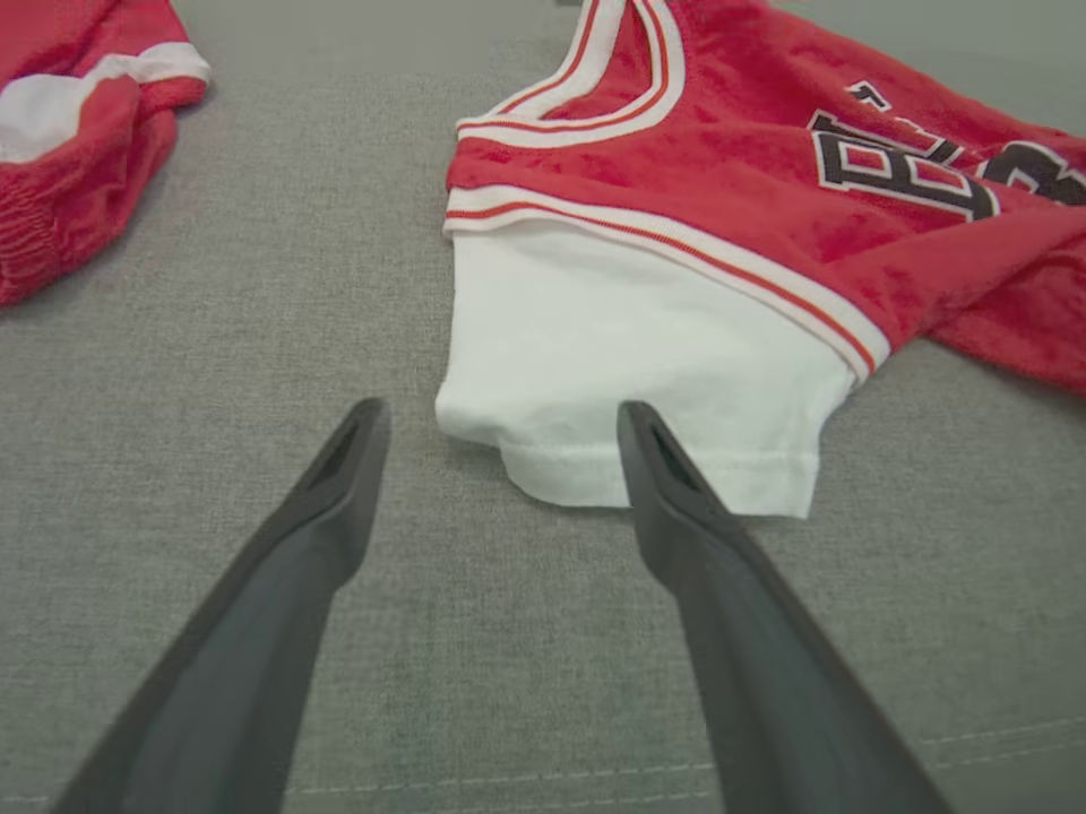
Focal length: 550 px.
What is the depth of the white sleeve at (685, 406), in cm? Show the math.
Physical span ≈ 11.0 cm
Edges: (451, 327), (819, 452)
Span in the image = √((819 − 451)² + (452 − 327)²) = 389 px
Distance = focal length × physical span / span in the image = 550 × 11.0 / 389 = 15.6 cm
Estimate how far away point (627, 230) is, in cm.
18.5
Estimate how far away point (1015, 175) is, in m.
0.219
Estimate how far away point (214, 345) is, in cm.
17.7
